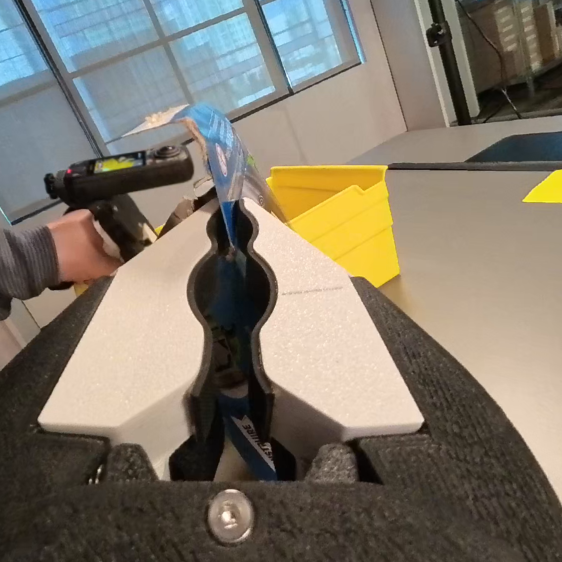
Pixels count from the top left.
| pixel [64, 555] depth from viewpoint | 48 mm |
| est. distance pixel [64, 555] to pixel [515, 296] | 322 mm |
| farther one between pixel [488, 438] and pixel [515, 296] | pixel [515, 296] |
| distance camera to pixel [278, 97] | 3067 mm |
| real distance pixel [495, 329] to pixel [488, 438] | 242 mm |
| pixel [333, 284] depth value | 96 mm |
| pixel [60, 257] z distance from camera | 343 mm |
